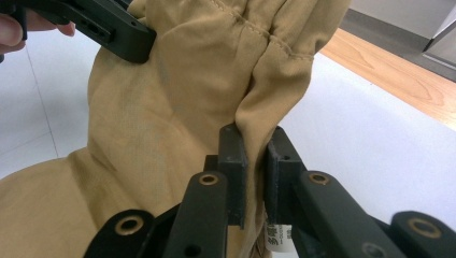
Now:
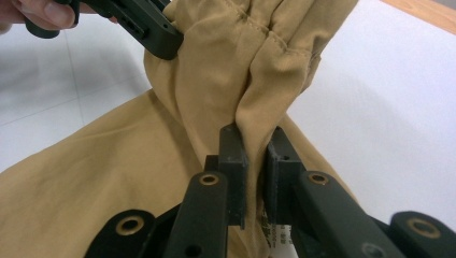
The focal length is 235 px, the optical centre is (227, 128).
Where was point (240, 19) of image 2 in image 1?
moved
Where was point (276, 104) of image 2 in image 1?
moved
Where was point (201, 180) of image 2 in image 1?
on the gripper
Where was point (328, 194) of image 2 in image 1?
on the gripper
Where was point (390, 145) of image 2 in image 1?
hidden
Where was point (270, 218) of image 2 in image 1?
on the gripper
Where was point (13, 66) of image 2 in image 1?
out of view
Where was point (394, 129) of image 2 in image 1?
hidden
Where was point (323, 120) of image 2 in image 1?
hidden
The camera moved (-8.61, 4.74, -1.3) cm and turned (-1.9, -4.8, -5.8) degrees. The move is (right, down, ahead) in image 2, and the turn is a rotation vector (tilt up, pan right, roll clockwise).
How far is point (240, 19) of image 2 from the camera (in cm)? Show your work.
In image 1: it moved, so can't triangulate
Depth by eye ≈ 8.6 cm
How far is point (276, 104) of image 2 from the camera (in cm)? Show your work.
In image 1: it moved, so can't triangulate
Depth by eye ≈ 8.3 cm
